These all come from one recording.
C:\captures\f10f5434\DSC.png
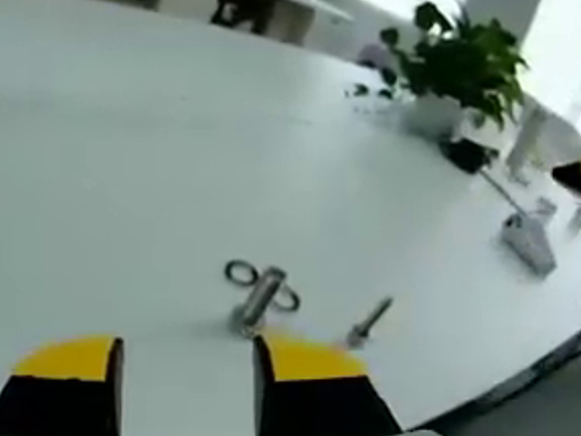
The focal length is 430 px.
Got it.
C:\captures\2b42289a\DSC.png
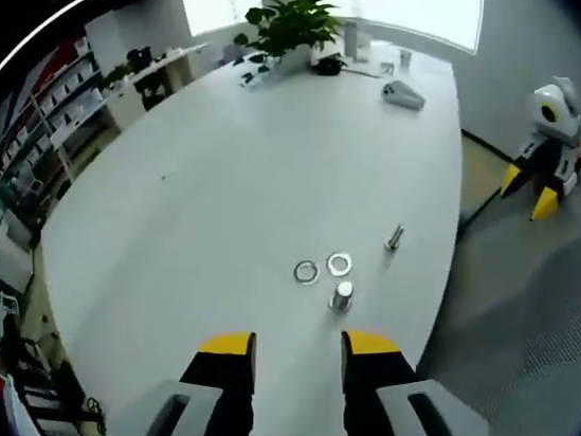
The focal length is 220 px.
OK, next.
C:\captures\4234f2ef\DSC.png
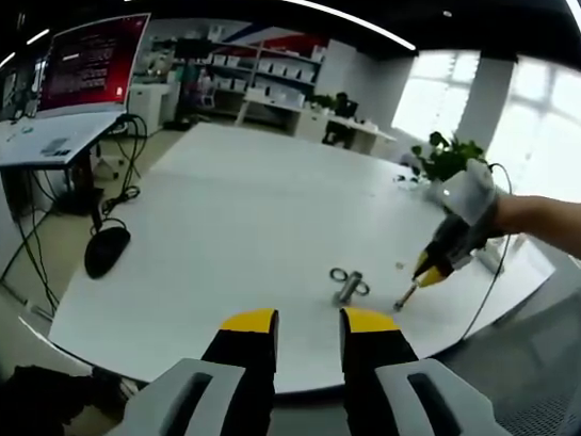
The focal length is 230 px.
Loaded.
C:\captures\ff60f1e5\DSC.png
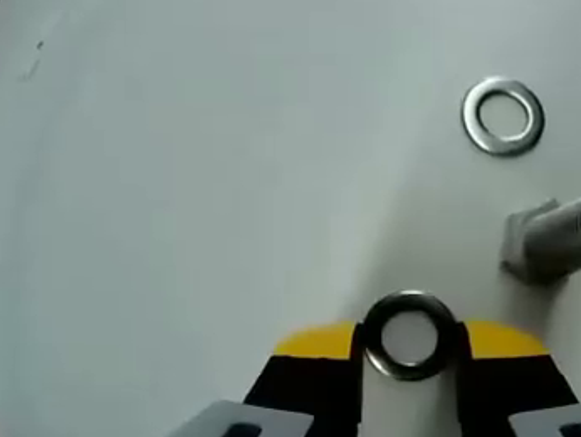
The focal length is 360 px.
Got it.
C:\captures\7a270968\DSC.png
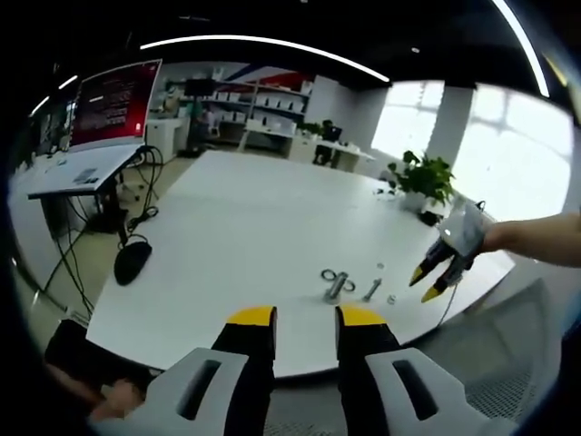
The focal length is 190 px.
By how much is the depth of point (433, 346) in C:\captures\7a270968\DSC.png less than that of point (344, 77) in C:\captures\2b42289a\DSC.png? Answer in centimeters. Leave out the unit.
45.0
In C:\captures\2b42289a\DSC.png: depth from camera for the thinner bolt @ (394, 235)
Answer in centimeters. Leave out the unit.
27.7
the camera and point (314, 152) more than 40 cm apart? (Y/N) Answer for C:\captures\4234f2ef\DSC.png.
Y
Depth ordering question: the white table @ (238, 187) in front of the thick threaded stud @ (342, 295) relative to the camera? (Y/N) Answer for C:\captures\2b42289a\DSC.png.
N
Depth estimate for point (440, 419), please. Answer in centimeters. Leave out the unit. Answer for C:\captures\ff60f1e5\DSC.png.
12.0
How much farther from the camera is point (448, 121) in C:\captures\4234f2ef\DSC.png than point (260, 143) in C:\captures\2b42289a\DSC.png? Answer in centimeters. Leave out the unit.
208.3
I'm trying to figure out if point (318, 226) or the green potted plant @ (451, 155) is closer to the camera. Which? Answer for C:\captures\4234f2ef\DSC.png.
point (318, 226)
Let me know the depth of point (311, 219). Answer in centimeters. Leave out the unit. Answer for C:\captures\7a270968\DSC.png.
60.6
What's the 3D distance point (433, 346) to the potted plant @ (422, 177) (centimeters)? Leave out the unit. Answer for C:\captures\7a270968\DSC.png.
88.9
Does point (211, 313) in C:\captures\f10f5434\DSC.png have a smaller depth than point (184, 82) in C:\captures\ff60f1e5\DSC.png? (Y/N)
N
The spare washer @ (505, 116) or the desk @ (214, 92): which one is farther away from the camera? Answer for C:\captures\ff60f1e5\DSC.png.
desk
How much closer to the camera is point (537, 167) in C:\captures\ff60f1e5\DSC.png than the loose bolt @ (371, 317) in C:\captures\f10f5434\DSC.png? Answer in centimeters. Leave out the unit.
27.4
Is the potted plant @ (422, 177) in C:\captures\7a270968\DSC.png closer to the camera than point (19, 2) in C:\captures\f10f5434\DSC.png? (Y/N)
N
